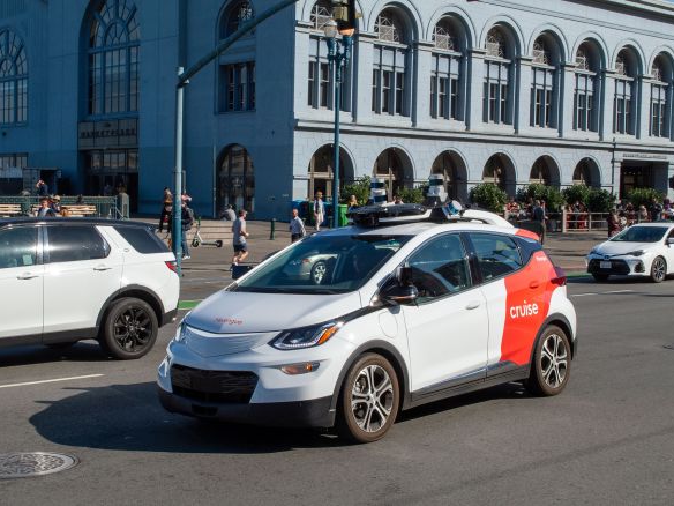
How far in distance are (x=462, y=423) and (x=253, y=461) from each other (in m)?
2.04

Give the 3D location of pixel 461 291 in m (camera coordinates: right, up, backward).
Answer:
(1.05, -0.33, -8.04)

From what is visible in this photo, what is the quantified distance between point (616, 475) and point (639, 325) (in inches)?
343

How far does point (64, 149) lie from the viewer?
183 ft

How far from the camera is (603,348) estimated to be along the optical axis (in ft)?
40.3

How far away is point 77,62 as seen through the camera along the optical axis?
54.0m

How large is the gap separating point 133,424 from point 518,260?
3.77m

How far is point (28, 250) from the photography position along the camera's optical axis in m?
10.7

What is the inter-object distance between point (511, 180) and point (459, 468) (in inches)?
1845

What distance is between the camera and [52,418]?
815 cm

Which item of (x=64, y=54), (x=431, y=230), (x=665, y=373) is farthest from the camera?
(x=64, y=54)

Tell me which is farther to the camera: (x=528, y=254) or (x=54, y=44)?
(x=54, y=44)

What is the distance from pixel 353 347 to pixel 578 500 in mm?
1945

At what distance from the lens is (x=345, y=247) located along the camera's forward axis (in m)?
8.06

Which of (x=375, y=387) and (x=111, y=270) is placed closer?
(x=375, y=387)

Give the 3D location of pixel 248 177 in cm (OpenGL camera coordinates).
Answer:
(-423, 362, -4562)

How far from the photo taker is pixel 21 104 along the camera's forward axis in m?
59.7

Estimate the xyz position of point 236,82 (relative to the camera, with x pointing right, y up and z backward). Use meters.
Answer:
(-4.86, 8.19, -45.82)

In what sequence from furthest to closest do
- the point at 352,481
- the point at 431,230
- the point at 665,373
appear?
the point at 665,373, the point at 431,230, the point at 352,481

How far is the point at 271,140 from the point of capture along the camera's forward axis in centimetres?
4341

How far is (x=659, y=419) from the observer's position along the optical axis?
816 centimetres

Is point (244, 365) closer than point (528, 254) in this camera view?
Yes

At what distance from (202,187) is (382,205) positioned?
128 feet
